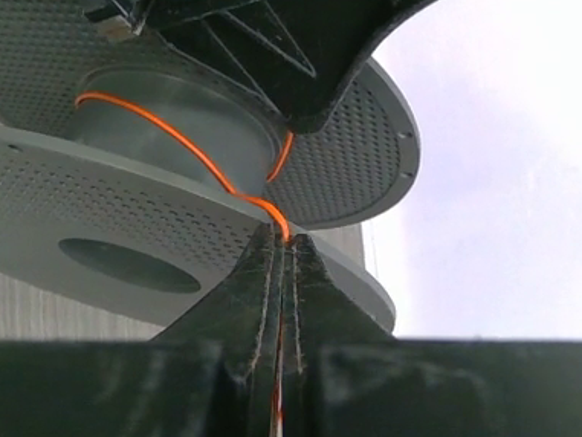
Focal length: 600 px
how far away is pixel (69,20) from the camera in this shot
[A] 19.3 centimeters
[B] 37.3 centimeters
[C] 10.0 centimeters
[A]

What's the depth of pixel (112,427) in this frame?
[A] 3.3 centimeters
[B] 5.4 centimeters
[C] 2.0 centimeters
[A]

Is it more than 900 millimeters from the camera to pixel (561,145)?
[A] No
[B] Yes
[A]

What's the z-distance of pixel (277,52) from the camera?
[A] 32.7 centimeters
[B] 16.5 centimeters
[B]

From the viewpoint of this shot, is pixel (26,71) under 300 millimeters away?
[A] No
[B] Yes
[B]

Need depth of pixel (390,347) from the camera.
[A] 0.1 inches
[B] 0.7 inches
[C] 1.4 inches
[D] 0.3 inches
[C]

